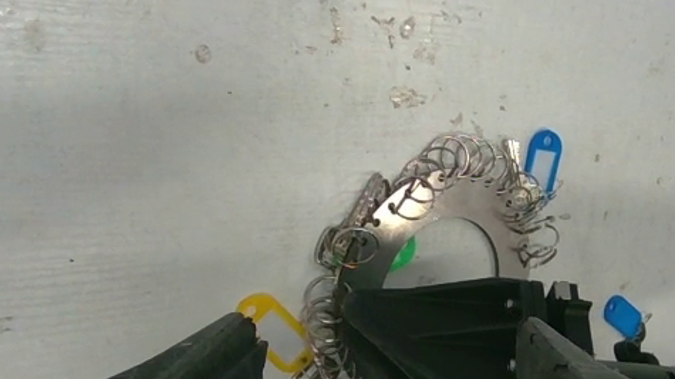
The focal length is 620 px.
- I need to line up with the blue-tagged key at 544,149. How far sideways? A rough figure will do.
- 3 in to the right
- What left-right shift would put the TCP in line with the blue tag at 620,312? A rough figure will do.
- 6 in to the right
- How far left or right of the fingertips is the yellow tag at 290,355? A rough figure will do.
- 2 in to the left
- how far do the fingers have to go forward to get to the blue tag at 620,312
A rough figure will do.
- 7 in
